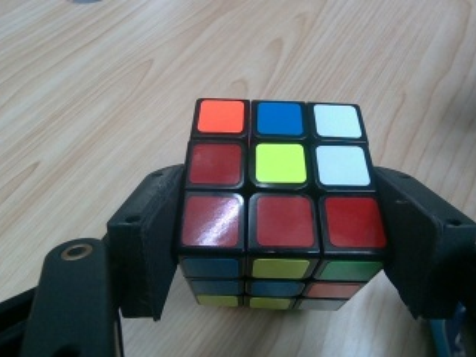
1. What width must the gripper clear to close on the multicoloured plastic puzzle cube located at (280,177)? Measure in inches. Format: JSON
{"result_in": 2.1}
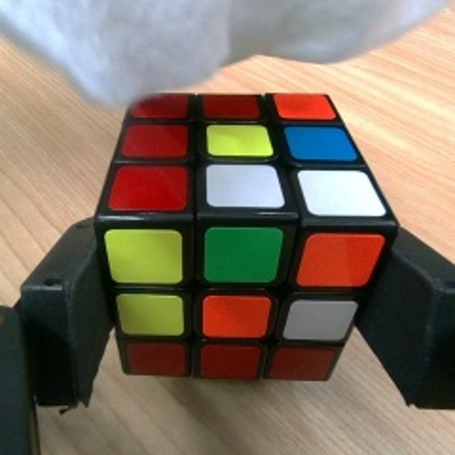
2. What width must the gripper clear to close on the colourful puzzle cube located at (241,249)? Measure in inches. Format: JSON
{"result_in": 2.1}
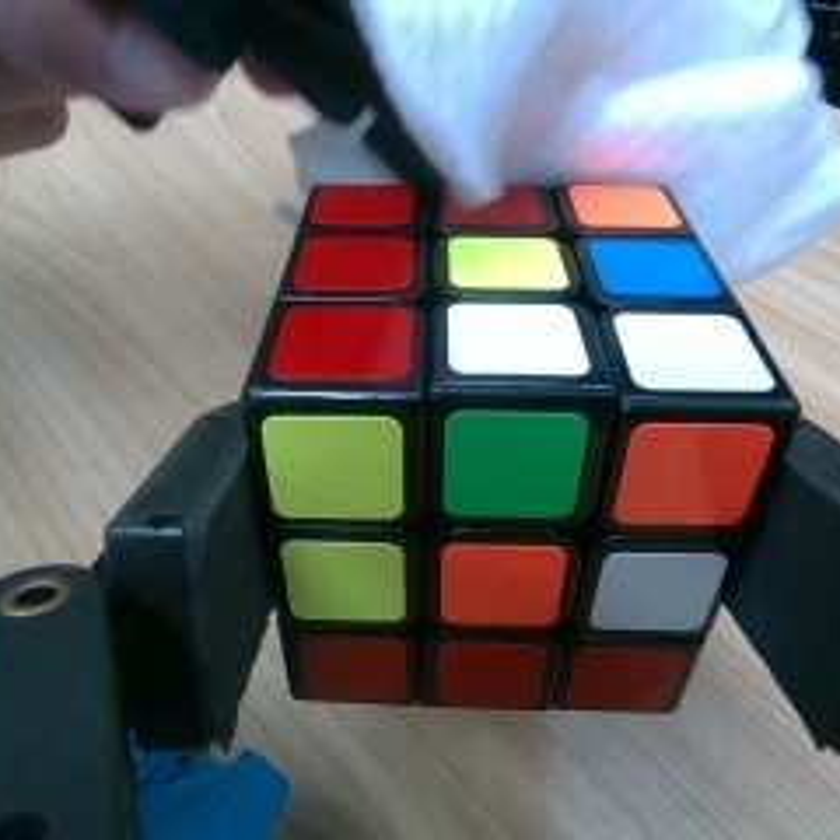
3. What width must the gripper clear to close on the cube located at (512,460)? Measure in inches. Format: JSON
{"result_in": 2.1}
